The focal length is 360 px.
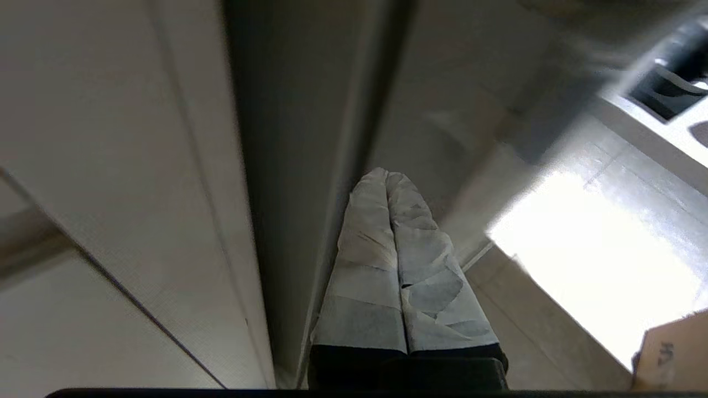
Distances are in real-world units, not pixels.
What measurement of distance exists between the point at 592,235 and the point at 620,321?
0.36m

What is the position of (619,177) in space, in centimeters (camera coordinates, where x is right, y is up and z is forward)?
(124.9, 12.7, 168.7)

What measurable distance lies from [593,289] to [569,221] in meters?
0.30

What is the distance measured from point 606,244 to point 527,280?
1.414 ft

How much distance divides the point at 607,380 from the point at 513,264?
461mm

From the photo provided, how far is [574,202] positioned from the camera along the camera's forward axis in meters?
1.58

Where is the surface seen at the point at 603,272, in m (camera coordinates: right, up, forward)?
(0.976, -0.268, 1.401)

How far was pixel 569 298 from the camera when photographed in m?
1.32

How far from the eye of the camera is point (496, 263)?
4.492ft

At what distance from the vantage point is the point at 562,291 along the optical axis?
1.33 metres

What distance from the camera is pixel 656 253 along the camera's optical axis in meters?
1.48

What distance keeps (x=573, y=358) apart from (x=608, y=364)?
0.12 metres

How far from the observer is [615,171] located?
67.02 inches

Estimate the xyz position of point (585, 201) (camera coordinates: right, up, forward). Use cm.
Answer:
(102.3, 1.4, 158.7)

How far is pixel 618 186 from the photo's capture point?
1657mm

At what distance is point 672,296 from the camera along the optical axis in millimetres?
1376

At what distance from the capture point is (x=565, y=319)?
1274 millimetres
